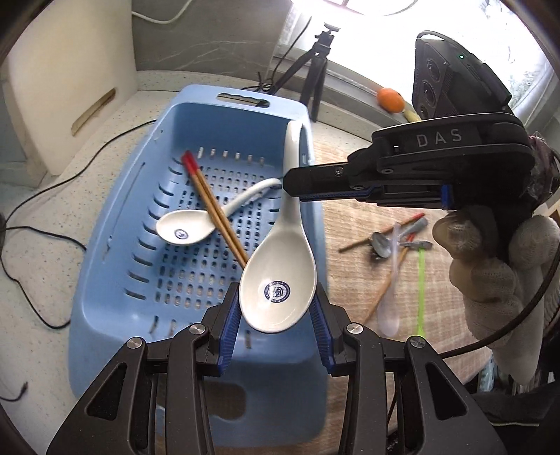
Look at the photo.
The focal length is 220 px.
Compared with pixel column 393, row 366, pixel column 102, row 251 is farther from the lens by 61 mm.
The estimated depth of pixel column 286, row 260 from the camera is 128 mm.
Measured from the camera, pixel column 321, row 226 is 171 mm away.
Between pixel column 210, row 116 and pixel column 165, row 90, the nearer to the camera turns out to be pixel column 210, row 116.
Relative to the camera, pixel column 242, row 266 sits at a depth of 202 mm.
